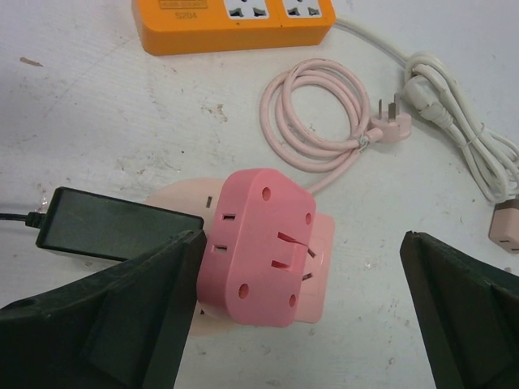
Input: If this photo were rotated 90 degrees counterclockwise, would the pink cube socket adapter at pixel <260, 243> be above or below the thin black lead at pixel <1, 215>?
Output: Above
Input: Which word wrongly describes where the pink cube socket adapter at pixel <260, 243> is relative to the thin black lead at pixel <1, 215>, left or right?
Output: Left
